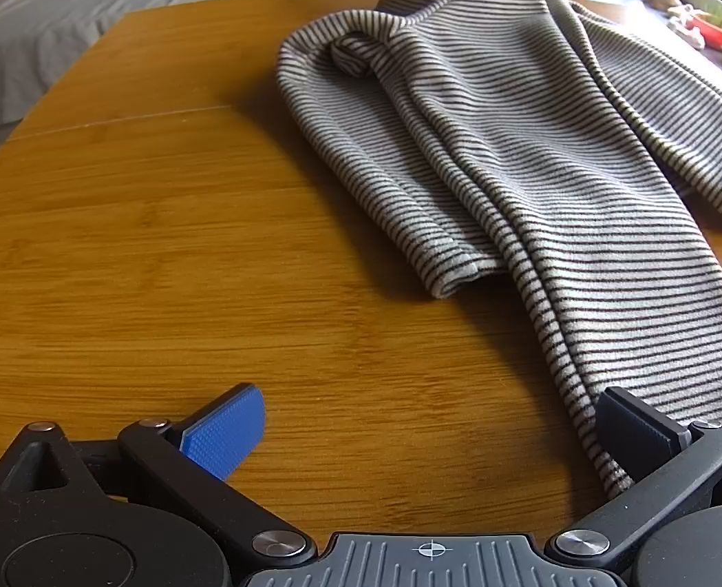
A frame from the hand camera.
est. distance the surface at (720, 369) to the surface at (612, 286) (centimeters) ... 5.3
closer to viewer the surface at (481, 36) vs the surface at (8, 260) ... surface at (8, 260)
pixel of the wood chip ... Not in frame.
the wooden table @ (152, 242) depth (centimeters) ... 21.8
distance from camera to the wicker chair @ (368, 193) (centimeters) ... Not found.
